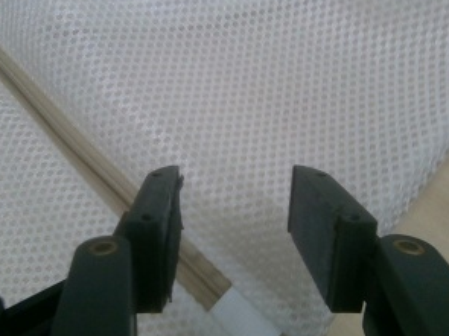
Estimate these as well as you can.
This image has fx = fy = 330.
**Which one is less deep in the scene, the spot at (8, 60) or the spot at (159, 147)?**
The nearer one is the spot at (159, 147).

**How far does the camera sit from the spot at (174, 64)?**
Looks like 17.4 cm.

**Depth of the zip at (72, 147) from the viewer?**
16.1 cm from the camera.

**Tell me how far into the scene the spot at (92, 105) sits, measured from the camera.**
That's 16.3 cm.

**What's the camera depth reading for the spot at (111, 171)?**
Somewhere near 15.5 cm.

